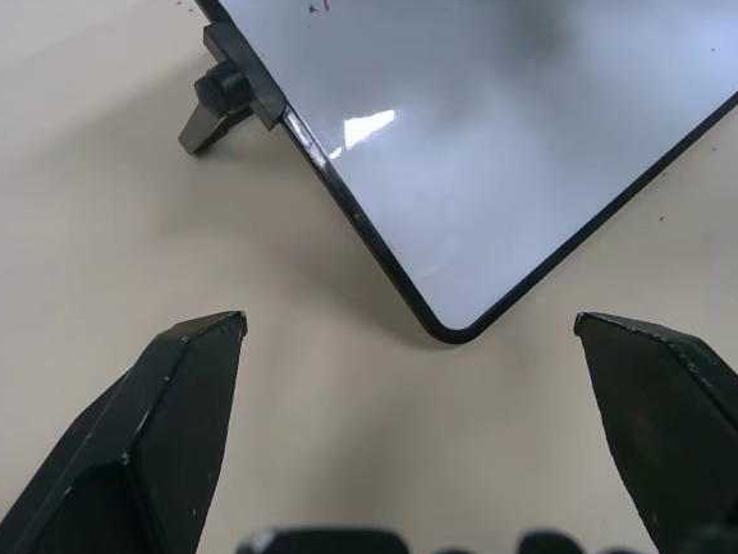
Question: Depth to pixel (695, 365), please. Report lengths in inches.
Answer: ~2.8 in

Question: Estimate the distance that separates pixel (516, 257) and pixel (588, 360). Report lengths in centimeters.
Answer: ~5.2 cm

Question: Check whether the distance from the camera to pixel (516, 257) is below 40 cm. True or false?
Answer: True

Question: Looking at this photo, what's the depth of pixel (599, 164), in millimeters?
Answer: ~160 mm

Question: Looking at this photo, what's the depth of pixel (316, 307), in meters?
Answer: ~0.147 m

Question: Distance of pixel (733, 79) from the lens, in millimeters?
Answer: ~184 mm

